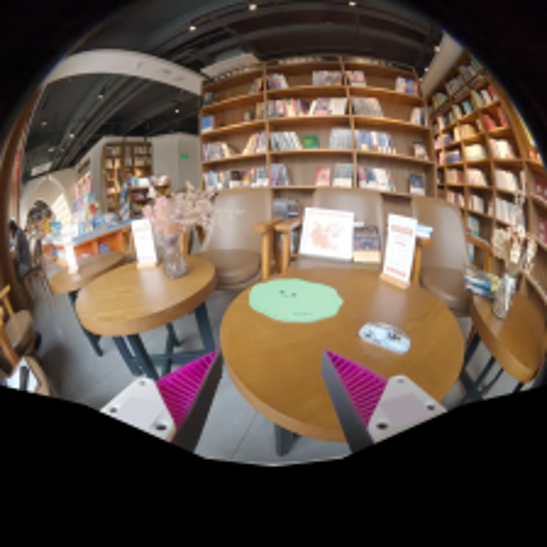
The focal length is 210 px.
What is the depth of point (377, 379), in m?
0.101
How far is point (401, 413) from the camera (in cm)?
6.5
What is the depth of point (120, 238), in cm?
239.1
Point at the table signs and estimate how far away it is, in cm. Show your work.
Location: (328, 235)
Edges: (301, 231), (352, 236)
Size in the image = sqrt((352 - 301)**2 + (236 - 231)**2) = 51 px
Physical size ~ 30.0 cm
Distance from the camera = focal length * physical size / size in the image = 210 * 30.0 / 51 = 123.5 cm
